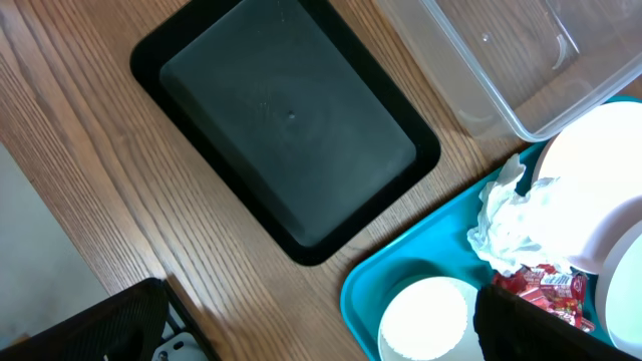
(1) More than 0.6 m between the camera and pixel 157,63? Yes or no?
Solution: No.
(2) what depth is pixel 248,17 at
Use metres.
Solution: About 0.343 m.
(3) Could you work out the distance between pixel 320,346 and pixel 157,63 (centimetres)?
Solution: About 35.1 cm.
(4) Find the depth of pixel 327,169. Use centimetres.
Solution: About 35.2 cm.
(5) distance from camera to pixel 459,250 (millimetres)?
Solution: About 363 mm.
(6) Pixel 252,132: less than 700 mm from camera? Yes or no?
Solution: Yes.
